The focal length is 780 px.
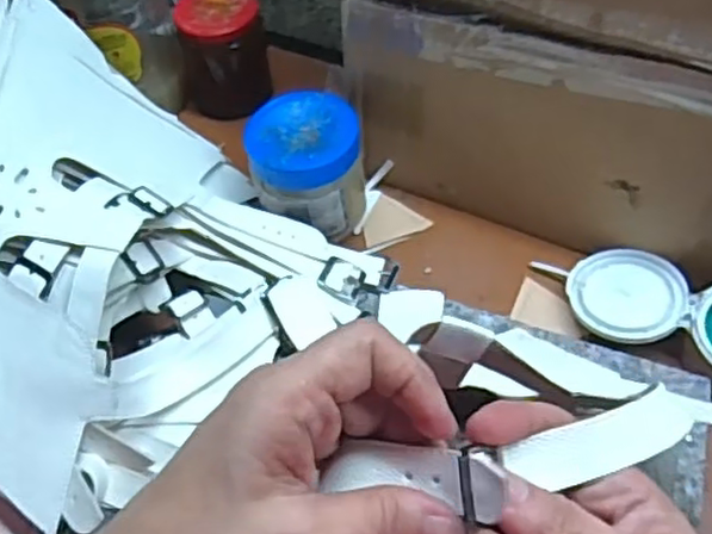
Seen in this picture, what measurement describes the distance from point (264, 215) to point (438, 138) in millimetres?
129

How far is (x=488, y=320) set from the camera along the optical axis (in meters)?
0.499

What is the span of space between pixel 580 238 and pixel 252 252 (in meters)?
0.220

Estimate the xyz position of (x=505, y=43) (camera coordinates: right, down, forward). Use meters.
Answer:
(0.086, -0.131, 0.449)

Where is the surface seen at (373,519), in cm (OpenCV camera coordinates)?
(0.5, 7.6, 25.3)

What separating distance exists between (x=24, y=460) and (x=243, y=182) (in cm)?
24.5

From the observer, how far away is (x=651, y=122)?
1.483ft

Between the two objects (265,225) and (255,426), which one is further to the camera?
(265,225)

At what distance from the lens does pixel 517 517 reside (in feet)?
0.836

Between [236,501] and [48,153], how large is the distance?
0.930ft

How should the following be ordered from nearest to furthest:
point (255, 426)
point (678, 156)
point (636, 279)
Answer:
point (255, 426) < point (678, 156) < point (636, 279)

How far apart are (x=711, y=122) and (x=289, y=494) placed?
0.323 meters

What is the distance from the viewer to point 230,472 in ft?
0.781

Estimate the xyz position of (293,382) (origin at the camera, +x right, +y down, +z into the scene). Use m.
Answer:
(-0.019, 0.034, 0.242)

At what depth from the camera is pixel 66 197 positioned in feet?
1.430

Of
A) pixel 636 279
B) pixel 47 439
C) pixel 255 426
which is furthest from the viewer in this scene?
pixel 636 279

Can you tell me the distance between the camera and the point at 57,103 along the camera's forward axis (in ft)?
1.488

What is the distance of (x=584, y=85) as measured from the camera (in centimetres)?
44.7

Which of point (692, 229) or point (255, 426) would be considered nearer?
point (255, 426)

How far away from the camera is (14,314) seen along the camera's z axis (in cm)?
40.6

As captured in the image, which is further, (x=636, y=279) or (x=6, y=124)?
(x=636, y=279)

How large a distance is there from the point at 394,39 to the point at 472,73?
0.053 meters

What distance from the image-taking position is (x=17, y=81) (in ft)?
1.430
